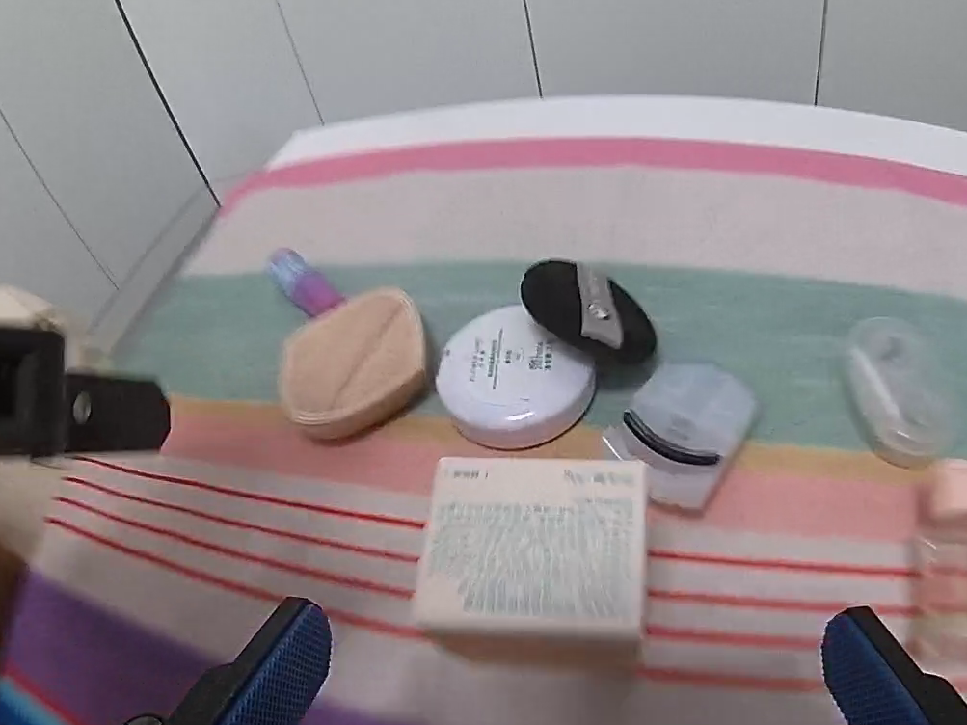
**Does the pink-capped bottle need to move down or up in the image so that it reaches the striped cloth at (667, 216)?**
Up

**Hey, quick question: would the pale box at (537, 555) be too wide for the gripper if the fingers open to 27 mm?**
Yep

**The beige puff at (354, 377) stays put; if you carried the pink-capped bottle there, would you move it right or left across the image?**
Left

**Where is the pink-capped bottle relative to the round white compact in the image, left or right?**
Right

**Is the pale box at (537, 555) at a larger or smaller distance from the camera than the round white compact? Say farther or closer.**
Closer

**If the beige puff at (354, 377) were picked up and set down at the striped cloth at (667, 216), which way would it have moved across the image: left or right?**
Right

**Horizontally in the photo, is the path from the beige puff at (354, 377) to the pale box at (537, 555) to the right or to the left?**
Right

